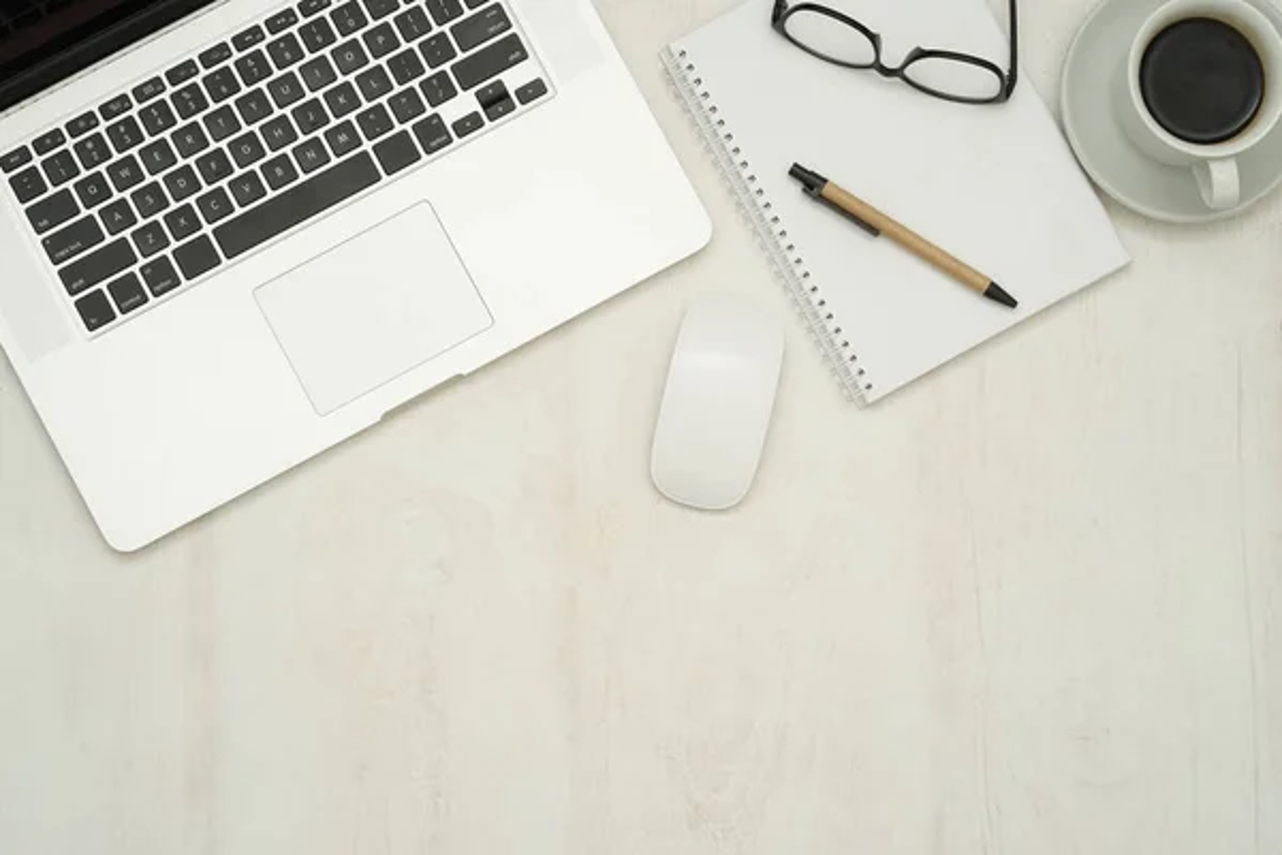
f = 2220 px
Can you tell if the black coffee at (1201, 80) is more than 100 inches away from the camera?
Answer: nope
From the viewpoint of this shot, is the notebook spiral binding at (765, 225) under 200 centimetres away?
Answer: yep
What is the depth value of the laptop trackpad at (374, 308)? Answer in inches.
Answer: 46.1 inches
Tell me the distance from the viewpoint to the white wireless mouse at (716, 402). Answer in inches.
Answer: 45.5 inches
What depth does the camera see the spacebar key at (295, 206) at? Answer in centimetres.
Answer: 116.1 centimetres
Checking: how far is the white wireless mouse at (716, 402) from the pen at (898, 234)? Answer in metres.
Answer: 0.131 metres
